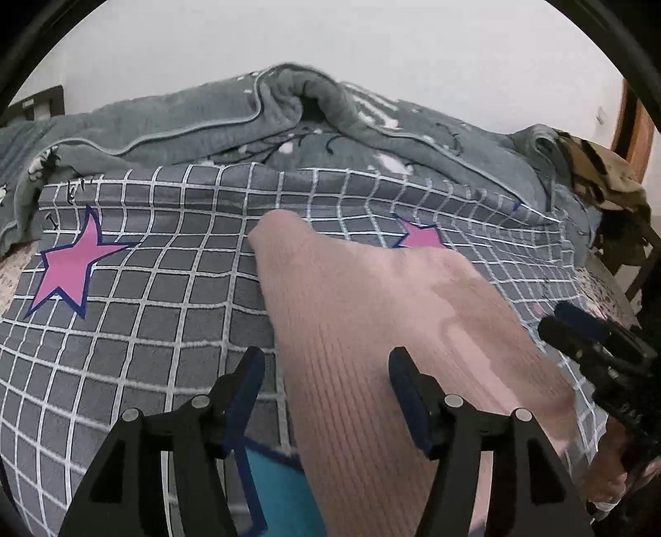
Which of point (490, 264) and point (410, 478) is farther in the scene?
point (490, 264)

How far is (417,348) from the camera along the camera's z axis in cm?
14.4

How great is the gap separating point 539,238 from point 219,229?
63.8 cm

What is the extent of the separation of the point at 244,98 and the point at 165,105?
142 mm

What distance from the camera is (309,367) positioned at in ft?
0.435

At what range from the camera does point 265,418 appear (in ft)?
0.483

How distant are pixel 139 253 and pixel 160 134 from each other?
17.4cm

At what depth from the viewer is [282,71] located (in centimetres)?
26.1

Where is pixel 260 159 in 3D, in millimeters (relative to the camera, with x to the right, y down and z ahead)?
(-88, -169, 299)

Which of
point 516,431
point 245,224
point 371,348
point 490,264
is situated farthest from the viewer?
point 490,264

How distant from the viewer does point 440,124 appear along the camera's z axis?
424mm

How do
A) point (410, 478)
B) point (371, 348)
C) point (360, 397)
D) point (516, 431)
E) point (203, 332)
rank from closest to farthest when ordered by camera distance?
point (516, 431) → point (410, 478) → point (360, 397) → point (371, 348) → point (203, 332)

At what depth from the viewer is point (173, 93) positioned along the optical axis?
300 mm

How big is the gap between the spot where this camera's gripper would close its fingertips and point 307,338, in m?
0.019

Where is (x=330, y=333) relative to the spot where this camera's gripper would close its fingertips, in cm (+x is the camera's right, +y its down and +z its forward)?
(0.3, -0.8, 1.5)

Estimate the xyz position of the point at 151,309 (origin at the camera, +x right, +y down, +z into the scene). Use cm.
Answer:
(-15.3, 2.0, 18.4)

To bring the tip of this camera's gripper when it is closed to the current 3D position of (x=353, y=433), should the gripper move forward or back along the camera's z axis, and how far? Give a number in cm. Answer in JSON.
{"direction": "back", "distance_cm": 2.7}

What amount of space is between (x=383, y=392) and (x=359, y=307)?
6.3 centimetres

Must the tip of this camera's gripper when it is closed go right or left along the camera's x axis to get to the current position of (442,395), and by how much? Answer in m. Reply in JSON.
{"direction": "right", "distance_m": 0.043}

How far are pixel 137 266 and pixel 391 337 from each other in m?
0.249

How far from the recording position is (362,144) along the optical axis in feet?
1.109

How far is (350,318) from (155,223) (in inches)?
11.05

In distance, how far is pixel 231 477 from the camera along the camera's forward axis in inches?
4.39

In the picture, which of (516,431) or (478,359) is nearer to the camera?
(516,431)

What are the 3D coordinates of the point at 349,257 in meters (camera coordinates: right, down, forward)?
(0.020, -0.025, 0.216)

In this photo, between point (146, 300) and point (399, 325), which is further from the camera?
point (146, 300)

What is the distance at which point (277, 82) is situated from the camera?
266 mm
